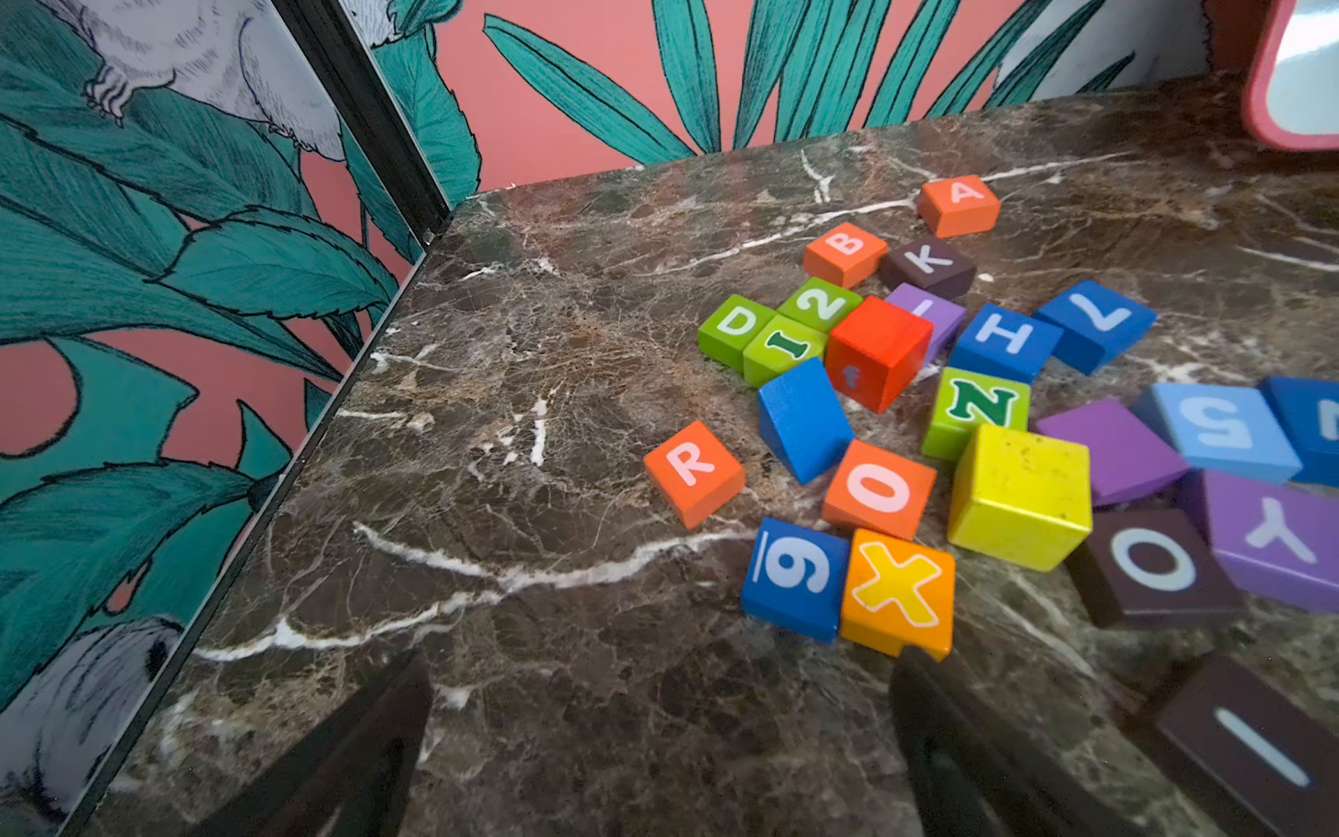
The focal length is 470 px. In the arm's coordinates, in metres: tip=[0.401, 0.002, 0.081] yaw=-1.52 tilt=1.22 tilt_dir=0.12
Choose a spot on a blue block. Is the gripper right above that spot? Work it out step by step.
Blue block: at (802, 559)
Spot straight below the gripper: (698, 737)
Gap right in the picture ~ 0.039 m
Gap up in the picture ~ 0.042 m
Picture right, in the arm's axes = (cos(yaw), sin(yaw)) = (cos(-1.52), sin(-1.52)) = (0.051, -0.999)
Picture up, in the arm's axes = (-sin(yaw), cos(yaw)) = (0.999, 0.051)
Move = gap right * picture right + gap up * picture up = 0.039 * (0.051, -0.999) + 0.042 * (0.999, 0.051) = (0.044, -0.037) m
New position = tip + move = (0.401, 0.002) + (0.044, -0.037) = (0.445, -0.035) m
Length of the move = sqrt(0.044**2 + (-0.037)**2) = 0.057 m
Lined up (within 0.02 m)? 0.057 >= 0.02, so no
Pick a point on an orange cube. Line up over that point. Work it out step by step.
Orange cube: at (694, 472)
Spot straight below the gripper: (698, 737)
Gap right in the picture ~ 0.005 m
Gap up in the picture ~ 0.079 m
Picture right, in the arm's axes = (cos(yaw), sin(yaw)) = (cos(-1.52), sin(-1.52)) = (0.051, -0.999)
Picture up, in the arm's axes = (-sin(yaw), cos(yaw)) = (0.999, 0.051)
Move = gap right * picture right + gap up * picture up = 0.005 * (0.051, -0.999) + 0.079 * (0.999, 0.051) = (0.079, -0.001) m
New position = tip + move = (0.401, 0.002) + (0.079, -0.001) = (0.480, 0.001) m
Length of the move = sqrt(0.079**2 + (-0.001)**2) = 0.079 m
Lined up to begin with (within 0.02 m)? 0.079 >= 0.02, so no
